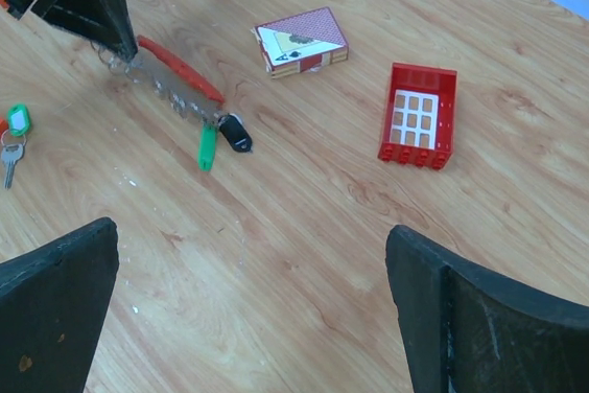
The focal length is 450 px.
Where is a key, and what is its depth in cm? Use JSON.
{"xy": [14, 151], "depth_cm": 47.6}
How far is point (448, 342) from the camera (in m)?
0.096
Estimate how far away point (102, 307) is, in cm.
13.5
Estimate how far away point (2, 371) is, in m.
0.084
